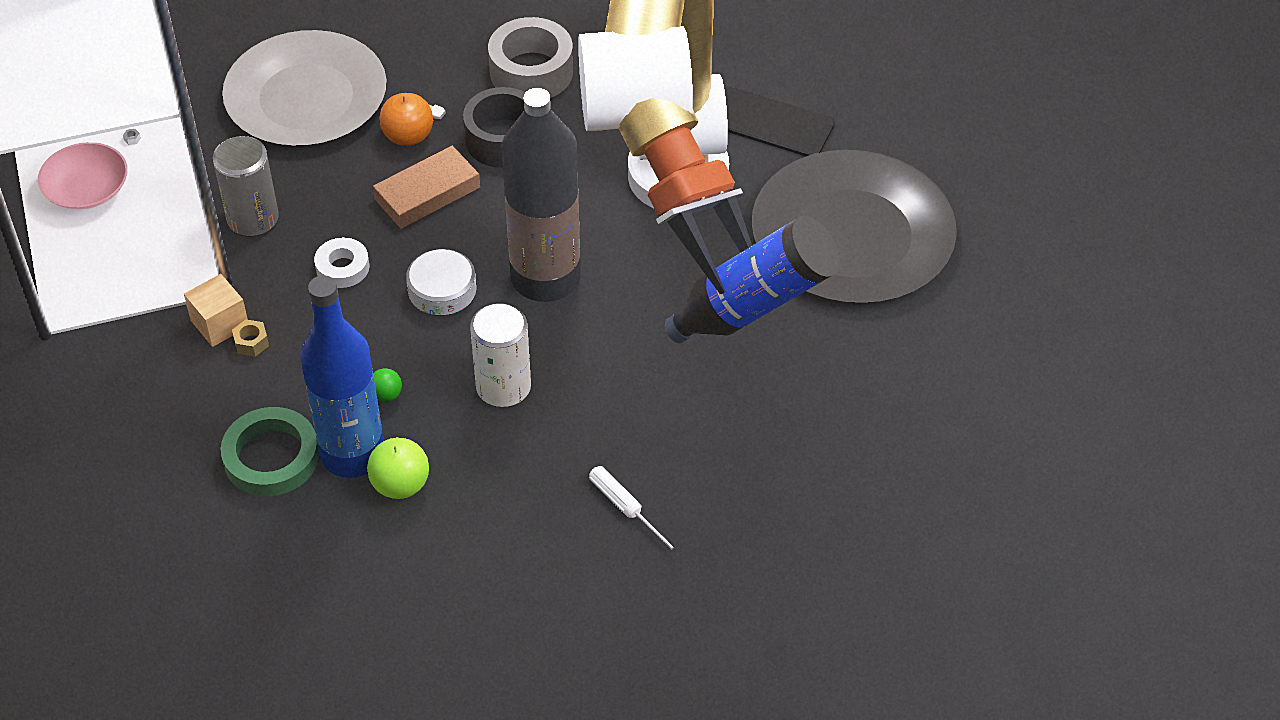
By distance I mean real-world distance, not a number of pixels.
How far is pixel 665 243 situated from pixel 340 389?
21.22 inches

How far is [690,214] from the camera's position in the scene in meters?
2.095

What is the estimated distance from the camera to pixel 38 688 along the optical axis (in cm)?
223.5

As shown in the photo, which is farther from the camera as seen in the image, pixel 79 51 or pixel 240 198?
pixel 240 198

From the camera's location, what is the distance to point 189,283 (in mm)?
2580

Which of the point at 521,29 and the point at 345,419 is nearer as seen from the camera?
the point at 345,419

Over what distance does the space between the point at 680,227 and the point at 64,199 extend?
967mm

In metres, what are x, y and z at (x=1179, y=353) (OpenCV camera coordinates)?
(0.658, -0.008, 2.525)

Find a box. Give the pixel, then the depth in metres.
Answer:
[426,186], 2.653 metres

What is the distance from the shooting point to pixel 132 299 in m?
2.564

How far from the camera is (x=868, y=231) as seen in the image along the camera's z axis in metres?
2.639

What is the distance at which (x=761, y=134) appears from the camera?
8.985 feet

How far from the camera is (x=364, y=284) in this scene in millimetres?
2587

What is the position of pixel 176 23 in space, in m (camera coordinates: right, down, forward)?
(-0.644, -0.468, 2.877)

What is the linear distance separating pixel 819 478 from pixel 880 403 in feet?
0.442

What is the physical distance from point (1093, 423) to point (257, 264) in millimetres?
1049

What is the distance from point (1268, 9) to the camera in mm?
2904

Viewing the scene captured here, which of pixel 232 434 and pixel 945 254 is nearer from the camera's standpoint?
pixel 232 434
